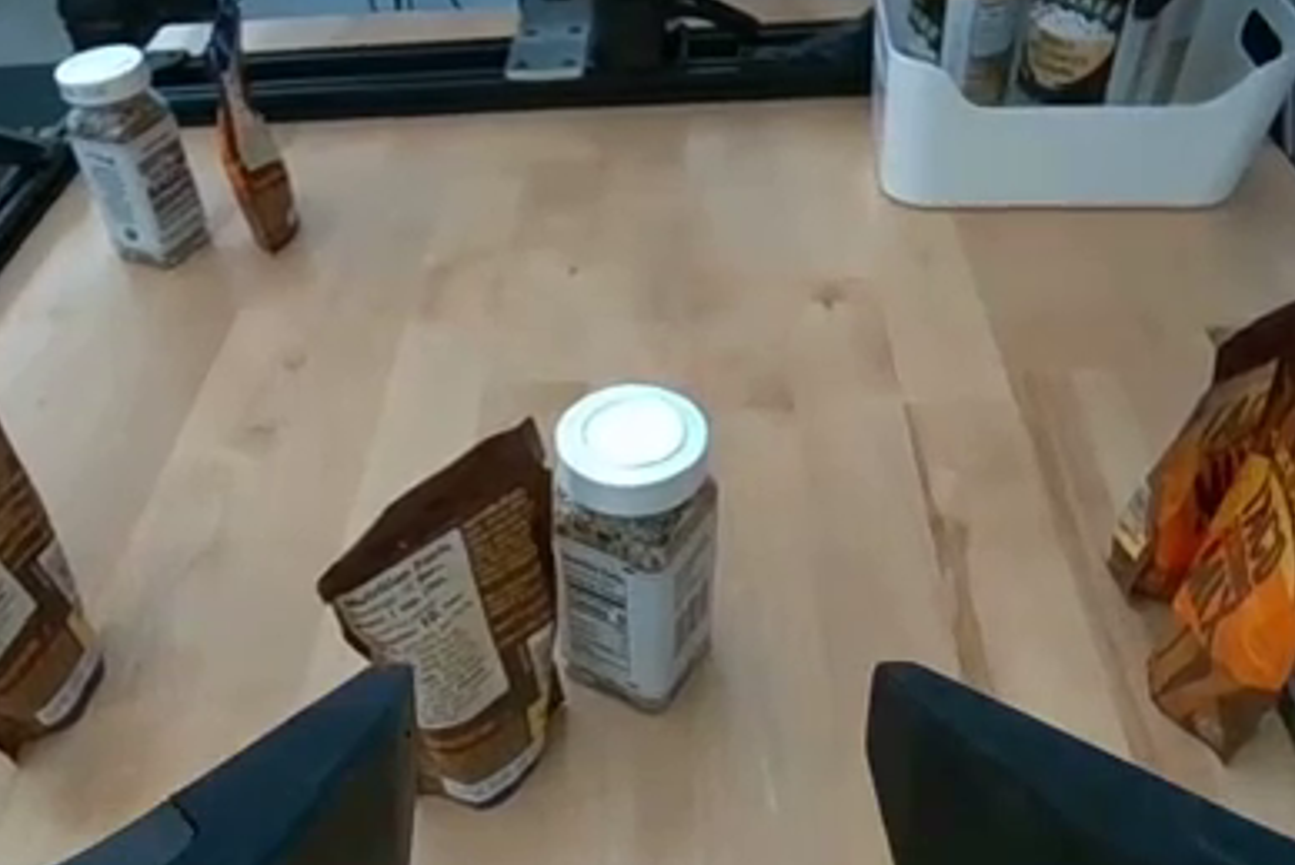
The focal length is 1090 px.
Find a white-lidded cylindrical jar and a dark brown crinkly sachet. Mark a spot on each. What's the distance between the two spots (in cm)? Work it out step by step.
White-lidded cylindrical jar: pixel (632, 562), depth ≈ 31.9 cm
Dark brown crinkly sachet: pixel (455, 609), depth ≈ 30.6 cm
Gap in the image plane ≈ 5.3 cm
Depth gap = 31.9 − 30.6 = 1.3 cm
Distance = √(gap in the image plane² + depth gap²) = √(5.3² + 1.3²) = 5.5 cm
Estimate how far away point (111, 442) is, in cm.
50.2
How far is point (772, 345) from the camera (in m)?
0.506
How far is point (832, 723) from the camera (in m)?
0.363
